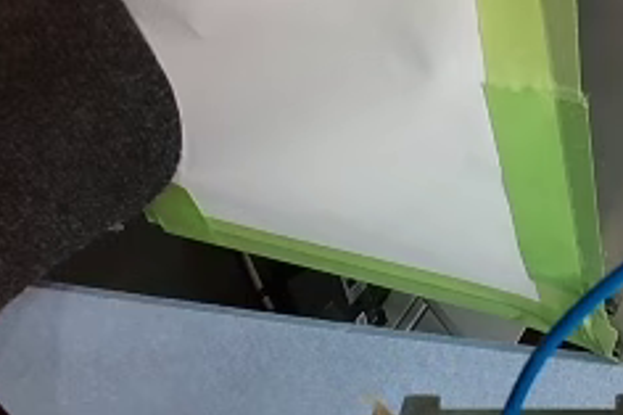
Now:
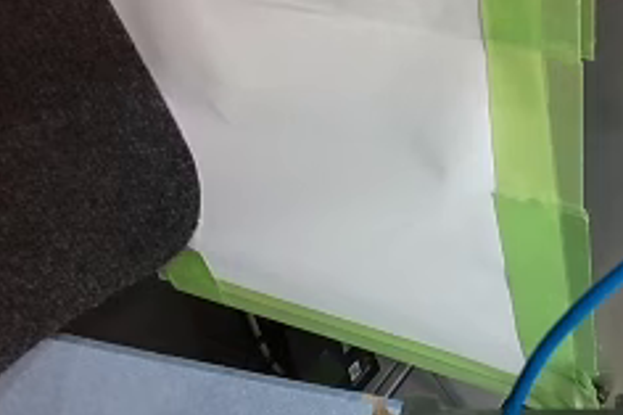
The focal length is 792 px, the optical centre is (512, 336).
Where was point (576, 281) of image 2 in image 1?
[578, 183]
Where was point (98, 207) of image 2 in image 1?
[75, 142]
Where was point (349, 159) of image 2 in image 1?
[329, 64]
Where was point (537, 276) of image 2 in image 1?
[535, 178]
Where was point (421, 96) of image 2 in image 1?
out of view
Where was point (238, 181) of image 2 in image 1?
[217, 104]
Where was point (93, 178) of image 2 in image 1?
[66, 110]
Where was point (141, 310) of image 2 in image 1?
[137, 264]
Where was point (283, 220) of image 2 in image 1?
[267, 143]
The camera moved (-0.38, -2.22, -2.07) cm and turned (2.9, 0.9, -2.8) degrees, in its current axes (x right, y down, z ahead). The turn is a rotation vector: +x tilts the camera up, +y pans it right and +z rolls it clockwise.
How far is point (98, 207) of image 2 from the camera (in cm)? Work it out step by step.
Match in image 1: (75, 142)
Lens distortion: small
Corrected for the turn = (75, 142) rotated by (-2.9, -0.9, 2.8) degrees = (73, 161)
Parallax in y = 161 − 207 = -46 px
Pixels from centre = 161 − 336 = -175 px
Depth = (focal length × move down − pixels from centre × move ahead) ÷ parallax = (792 × (-2.22) − (-175) × (-2.07)) ÷ (-46) = (-1758.24 − 362.25) ÷ (-46) = -2120.49 ÷ (-46) = 46.1 cm
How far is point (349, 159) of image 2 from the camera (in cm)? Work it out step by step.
Match in image 1: (329, 64)
Lens distortion: small
Corrected for the turn = (329, 64) rotated by (-2.9, -0.9, 2.8) degrees = (331, 98)
Parallax in y = 98 − 159 = -61 px
Pixels from centre = 98 − 336 = -238 px
Depth = (focal length × move down − pixels from centre × move ahead) ÷ parallax = (792 × (-2.22) − (-238) × (-2.07)) ÷ (-61) = (-1758.24 − 492.66) ÷ (-61) = -2250.9 ÷ (-61) = 36.9 cm
